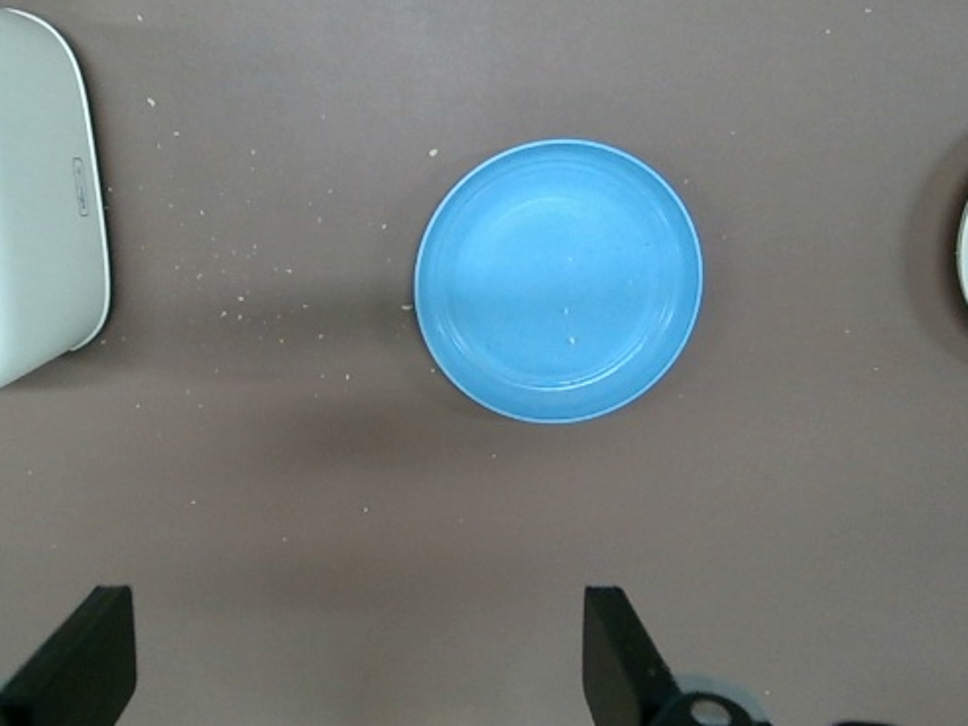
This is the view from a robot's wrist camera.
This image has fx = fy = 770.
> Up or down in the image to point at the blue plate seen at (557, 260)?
Up
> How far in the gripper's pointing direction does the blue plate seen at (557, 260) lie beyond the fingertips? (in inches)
15.0 inches
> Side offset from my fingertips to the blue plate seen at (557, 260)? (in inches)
Right by 4.5 inches
